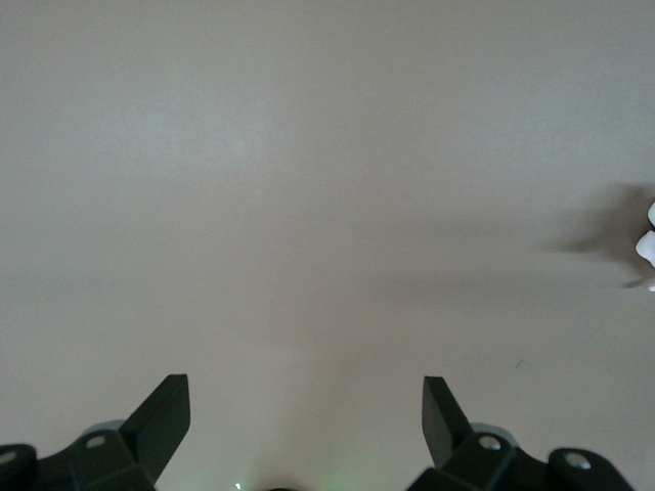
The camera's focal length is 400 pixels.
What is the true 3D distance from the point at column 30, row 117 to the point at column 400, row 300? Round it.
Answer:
around 61 cm
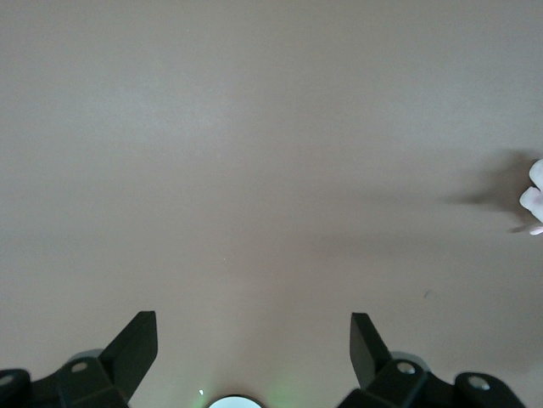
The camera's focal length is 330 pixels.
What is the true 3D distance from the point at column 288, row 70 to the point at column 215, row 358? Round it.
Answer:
around 59 cm
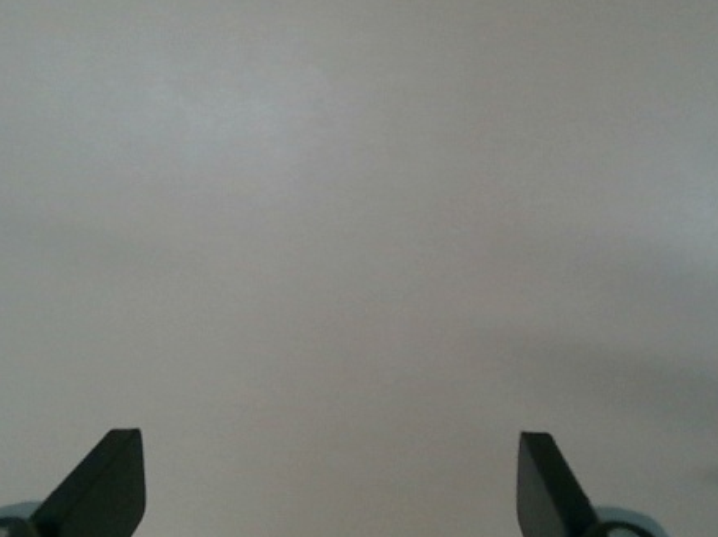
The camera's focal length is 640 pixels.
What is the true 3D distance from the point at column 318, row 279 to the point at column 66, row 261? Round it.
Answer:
around 24 cm
